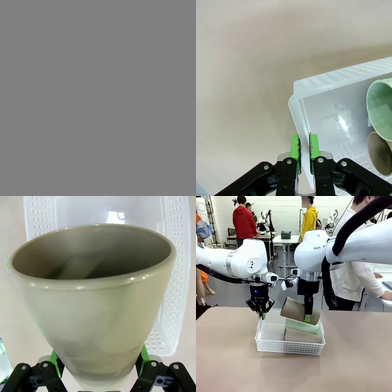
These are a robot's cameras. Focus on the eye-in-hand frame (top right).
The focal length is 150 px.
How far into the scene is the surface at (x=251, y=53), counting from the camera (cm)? 21.4
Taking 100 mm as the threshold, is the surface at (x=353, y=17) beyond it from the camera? Yes.
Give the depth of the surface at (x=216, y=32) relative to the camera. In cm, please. 20.1
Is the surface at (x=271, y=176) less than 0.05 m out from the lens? No.
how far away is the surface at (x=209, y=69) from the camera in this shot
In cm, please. 22.4
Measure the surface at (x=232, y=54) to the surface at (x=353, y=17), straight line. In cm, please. 19.5
